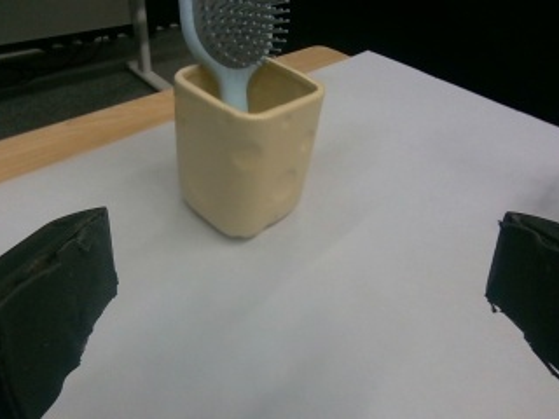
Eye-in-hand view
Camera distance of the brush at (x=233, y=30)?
Maybe 25 centimetres.
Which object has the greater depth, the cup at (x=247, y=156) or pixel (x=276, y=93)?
Pixel (x=276, y=93).
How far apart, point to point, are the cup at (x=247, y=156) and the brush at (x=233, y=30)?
9 centimetres
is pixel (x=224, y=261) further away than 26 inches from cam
nope
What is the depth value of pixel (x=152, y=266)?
Roughly 27 centimetres.
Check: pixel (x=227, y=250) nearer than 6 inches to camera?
nope
